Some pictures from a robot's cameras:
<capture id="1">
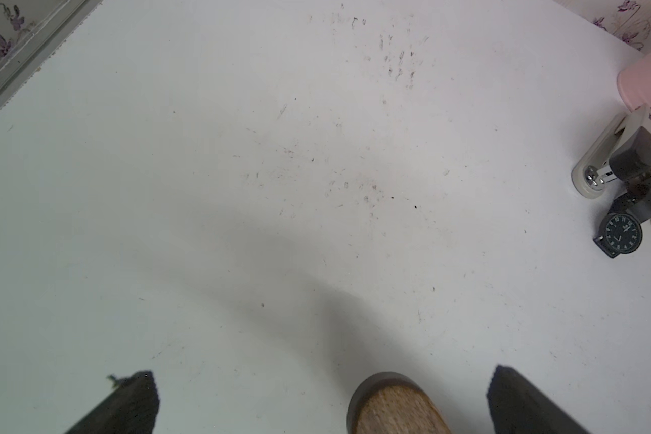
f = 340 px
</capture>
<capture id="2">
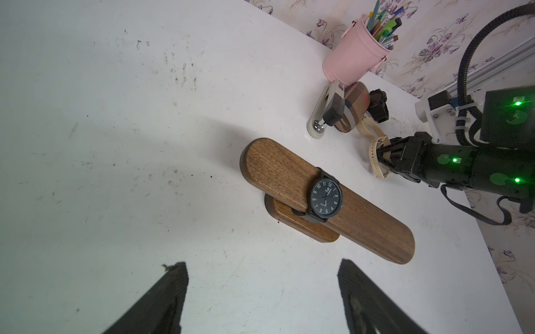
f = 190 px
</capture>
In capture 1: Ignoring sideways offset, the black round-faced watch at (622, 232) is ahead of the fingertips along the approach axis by 0.237 m.
